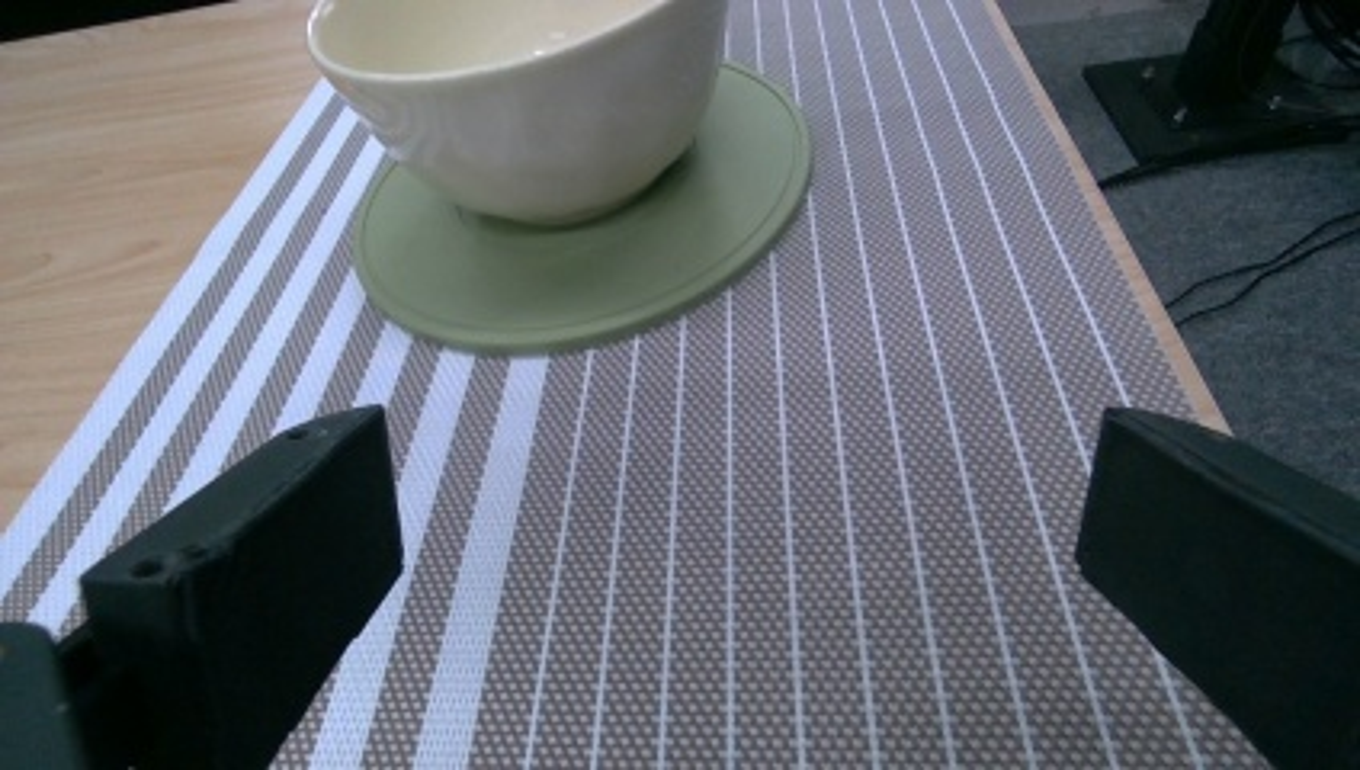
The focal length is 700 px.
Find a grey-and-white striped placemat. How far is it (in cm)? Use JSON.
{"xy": [742, 505], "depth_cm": 15.7}
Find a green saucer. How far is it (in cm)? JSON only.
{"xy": [492, 283], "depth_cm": 21.2}
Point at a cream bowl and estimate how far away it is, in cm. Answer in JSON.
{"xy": [530, 101], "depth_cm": 16.3}
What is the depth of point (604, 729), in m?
0.133
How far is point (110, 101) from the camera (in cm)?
37.2
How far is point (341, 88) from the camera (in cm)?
17.4
